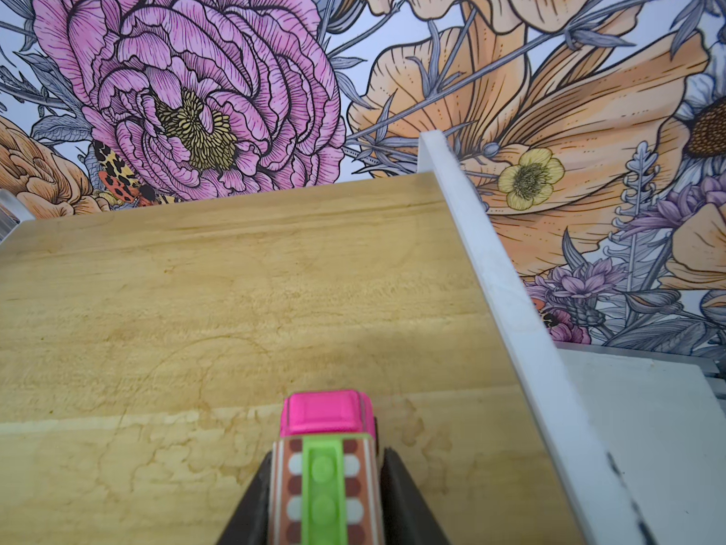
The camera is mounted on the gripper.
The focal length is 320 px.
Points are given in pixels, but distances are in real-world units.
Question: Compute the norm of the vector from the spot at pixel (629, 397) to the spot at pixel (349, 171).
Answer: Around 462 millimetres.

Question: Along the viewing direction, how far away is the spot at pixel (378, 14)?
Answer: Around 275 millimetres.

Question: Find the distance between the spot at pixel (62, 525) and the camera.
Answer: Around 89 millimetres.

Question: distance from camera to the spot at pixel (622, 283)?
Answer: Around 434 millimetres.

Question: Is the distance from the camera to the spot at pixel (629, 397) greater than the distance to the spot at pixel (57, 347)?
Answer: Yes.

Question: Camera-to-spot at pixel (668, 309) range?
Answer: Around 452 millimetres.

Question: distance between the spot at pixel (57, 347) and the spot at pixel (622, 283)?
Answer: Around 558 millimetres.

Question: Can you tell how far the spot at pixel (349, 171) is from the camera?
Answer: Around 377 millimetres.

